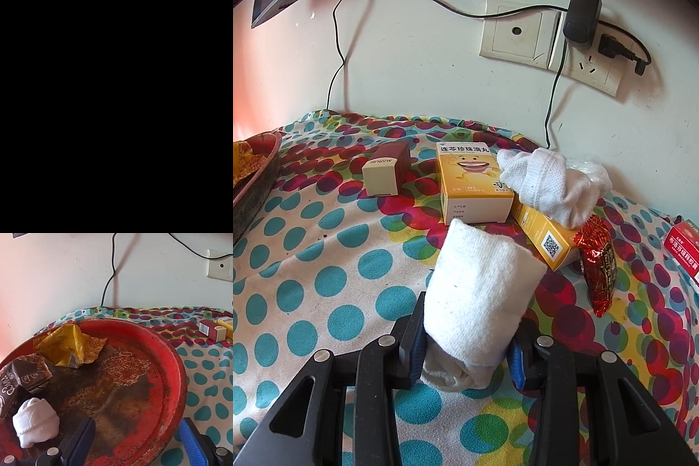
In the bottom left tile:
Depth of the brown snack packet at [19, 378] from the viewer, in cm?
around 18 centimetres
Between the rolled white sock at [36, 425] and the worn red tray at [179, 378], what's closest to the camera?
the rolled white sock
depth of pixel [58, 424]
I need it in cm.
around 17 centimetres
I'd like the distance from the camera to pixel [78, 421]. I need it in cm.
around 19 centimetres
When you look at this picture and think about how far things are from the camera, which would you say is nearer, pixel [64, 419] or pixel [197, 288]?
pixel [64, 419]
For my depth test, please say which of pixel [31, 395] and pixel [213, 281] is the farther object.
pixel [213, 281]
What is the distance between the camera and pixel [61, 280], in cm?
around 46 centimetres
